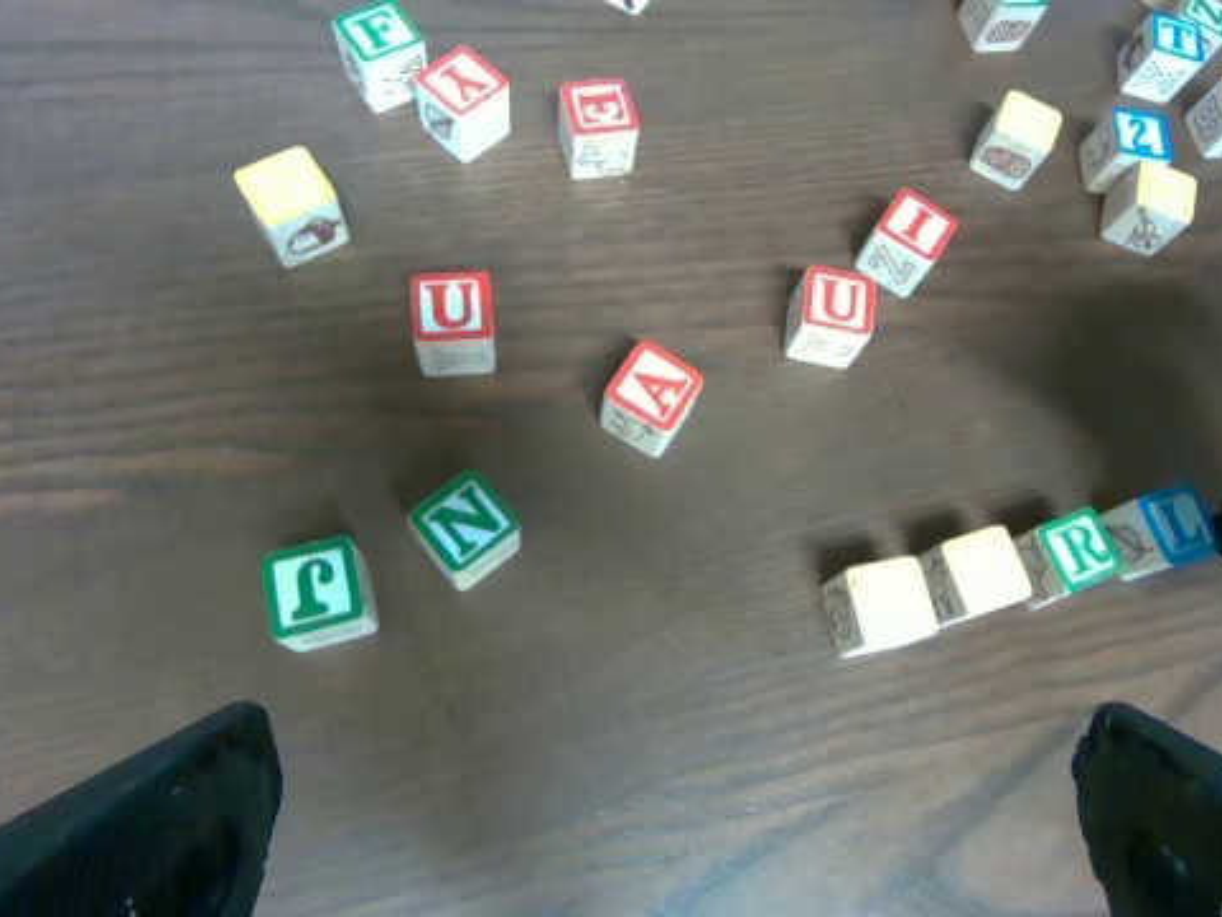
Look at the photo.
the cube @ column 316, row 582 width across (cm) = 3.2
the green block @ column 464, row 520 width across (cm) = 3.1
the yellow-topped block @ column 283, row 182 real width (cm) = 3.0
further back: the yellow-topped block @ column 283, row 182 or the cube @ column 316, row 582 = yellow-topped block
